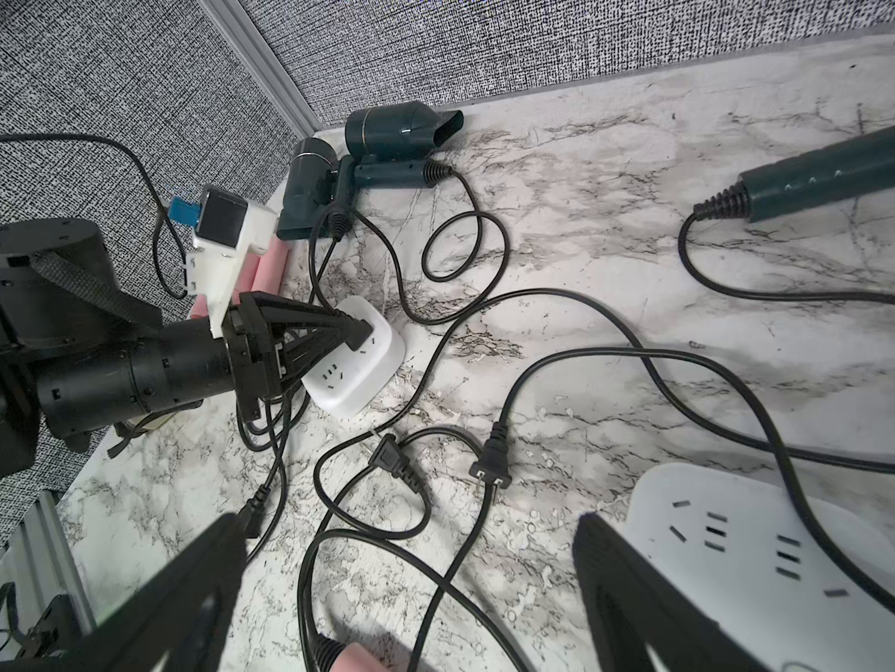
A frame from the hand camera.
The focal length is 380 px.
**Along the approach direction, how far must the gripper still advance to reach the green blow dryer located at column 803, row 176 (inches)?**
Approx. 7.7 inches.

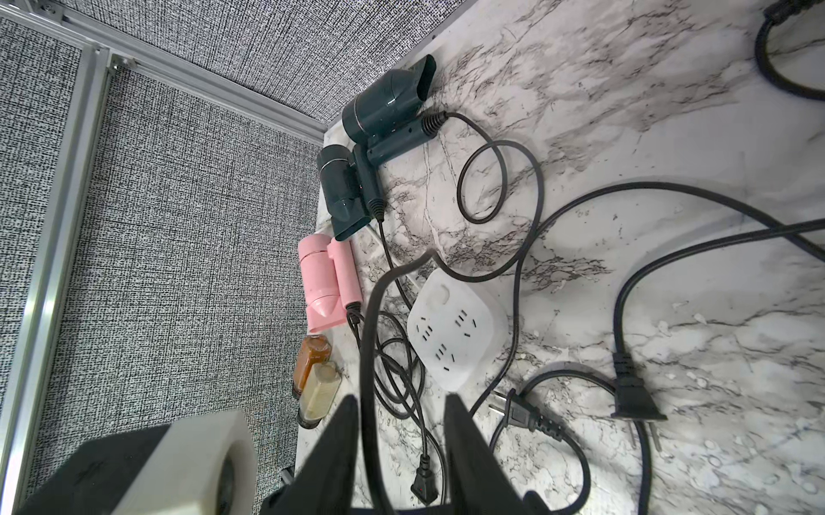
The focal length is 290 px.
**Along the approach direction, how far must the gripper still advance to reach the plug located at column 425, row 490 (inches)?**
Approx. 4.3 inches.

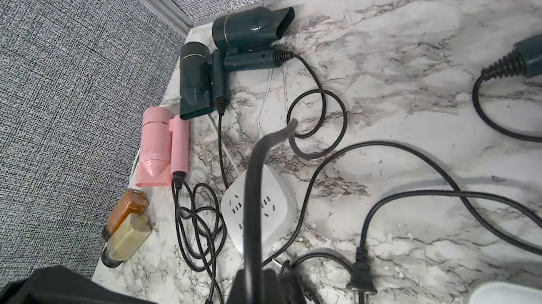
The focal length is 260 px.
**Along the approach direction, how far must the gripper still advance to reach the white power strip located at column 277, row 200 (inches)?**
Approx. 8.2 inches.

